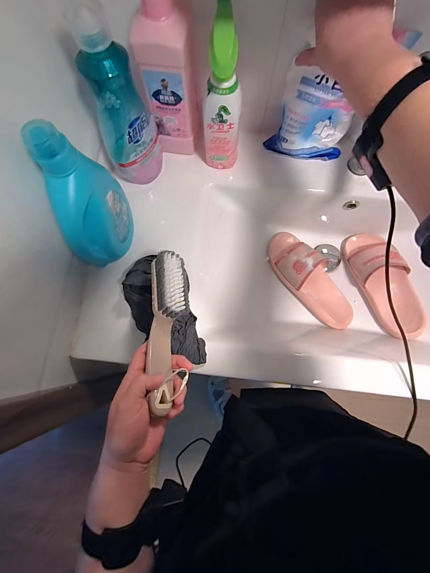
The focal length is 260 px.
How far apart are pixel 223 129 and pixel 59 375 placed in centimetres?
49.3

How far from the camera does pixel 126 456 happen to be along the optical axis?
0.894 ft

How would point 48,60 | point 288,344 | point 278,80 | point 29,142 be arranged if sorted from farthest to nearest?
point 288,344 > point 278,80 > point 48,60 > point 29,142

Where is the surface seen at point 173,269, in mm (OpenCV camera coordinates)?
(-58, -24, 365)

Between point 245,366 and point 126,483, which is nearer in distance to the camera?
point 126,483

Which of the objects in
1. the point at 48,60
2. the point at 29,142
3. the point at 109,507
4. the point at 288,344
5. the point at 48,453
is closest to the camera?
the point at 109,507

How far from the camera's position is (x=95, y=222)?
0.377 meters

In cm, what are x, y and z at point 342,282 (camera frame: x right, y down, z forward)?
(32.3, -1.0, 66.2)

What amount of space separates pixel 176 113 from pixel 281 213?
0.979 ft

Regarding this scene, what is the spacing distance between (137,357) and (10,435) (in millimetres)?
180

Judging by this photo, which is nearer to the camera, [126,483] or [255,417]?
[126,483]

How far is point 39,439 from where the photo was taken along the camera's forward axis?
4.923 ft

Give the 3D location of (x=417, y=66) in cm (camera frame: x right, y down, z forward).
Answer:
(18.4, -20.0, 23.8)

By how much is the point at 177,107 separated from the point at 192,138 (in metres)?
0.069

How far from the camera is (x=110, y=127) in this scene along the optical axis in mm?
410

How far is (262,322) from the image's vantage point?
1.923ft

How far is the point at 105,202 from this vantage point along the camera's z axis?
1.270ft

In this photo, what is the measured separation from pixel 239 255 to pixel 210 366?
26.9 centimetres

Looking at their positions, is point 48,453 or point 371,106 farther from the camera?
point 48,453

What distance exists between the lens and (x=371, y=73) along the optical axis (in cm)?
26.0

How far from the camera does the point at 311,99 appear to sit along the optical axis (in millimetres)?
455

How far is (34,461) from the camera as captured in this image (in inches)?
58.98

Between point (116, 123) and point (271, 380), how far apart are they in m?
0.488
